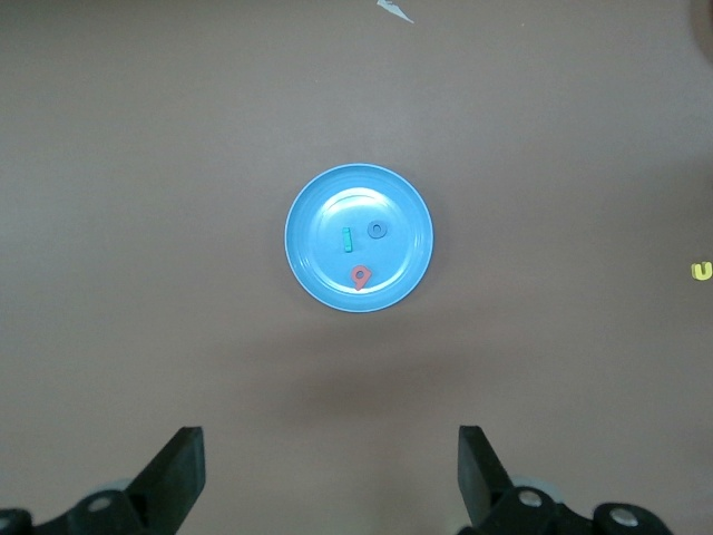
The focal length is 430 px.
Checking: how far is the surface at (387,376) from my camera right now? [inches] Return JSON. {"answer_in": 24}
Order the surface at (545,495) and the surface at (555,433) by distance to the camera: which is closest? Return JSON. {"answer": "surface at (545,495)"}
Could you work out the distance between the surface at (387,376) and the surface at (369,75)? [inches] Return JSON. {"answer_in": 16}
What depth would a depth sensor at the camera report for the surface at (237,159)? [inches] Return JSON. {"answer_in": 23}
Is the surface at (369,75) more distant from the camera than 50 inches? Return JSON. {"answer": false}
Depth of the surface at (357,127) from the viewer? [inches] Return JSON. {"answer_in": 23}
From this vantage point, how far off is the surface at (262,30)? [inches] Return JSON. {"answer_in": 22}
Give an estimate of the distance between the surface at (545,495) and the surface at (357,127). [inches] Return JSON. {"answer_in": 21}
